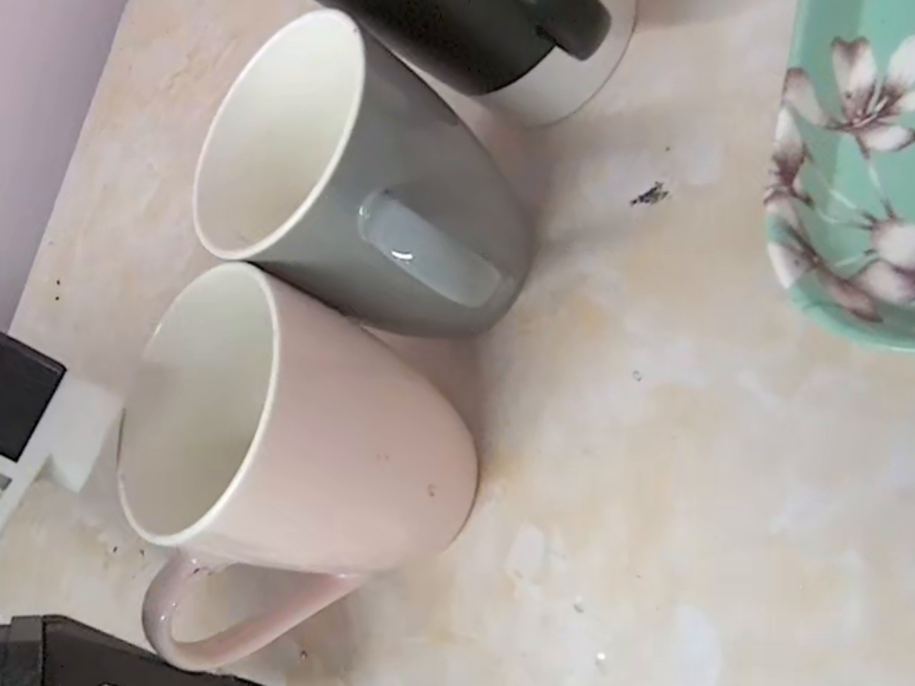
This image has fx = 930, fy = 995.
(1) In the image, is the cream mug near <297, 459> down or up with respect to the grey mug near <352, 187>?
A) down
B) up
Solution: A
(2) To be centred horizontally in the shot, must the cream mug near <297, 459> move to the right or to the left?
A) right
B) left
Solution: A
